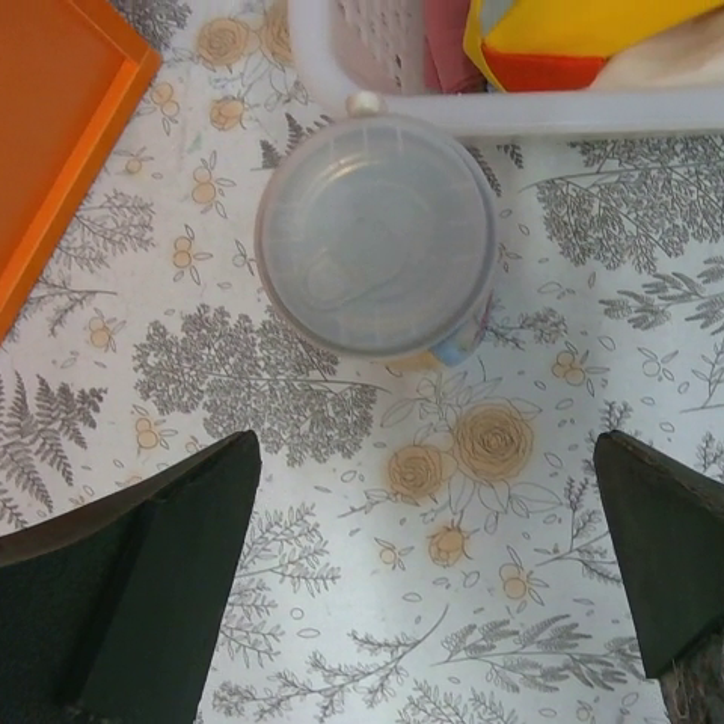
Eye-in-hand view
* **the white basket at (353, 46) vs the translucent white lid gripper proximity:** the translucent white lid
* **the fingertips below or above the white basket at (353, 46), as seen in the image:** below
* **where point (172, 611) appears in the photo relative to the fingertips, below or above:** below
